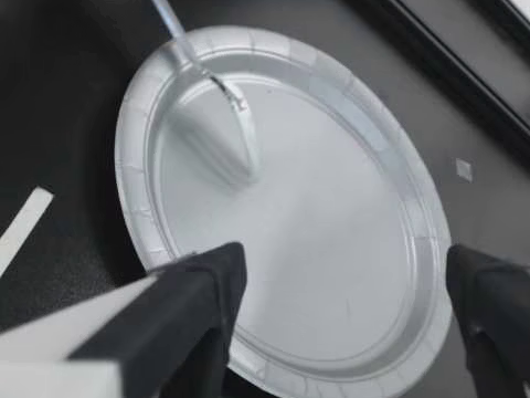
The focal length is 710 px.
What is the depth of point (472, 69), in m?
0.65
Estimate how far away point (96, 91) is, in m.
0.38
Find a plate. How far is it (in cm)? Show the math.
Pixel: (339, 226)
Edge pixels: (154, 54), (423, 374)
Apparent size = √((423 − 154)² + (374 − 54)²) = 418 px
Physical size ≈ 25.4 cm
Depth = focal length × physical size ÷ apparent size = 710 × 25.4 ÷ 418 = 43.1 cm
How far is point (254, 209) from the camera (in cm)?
42.6
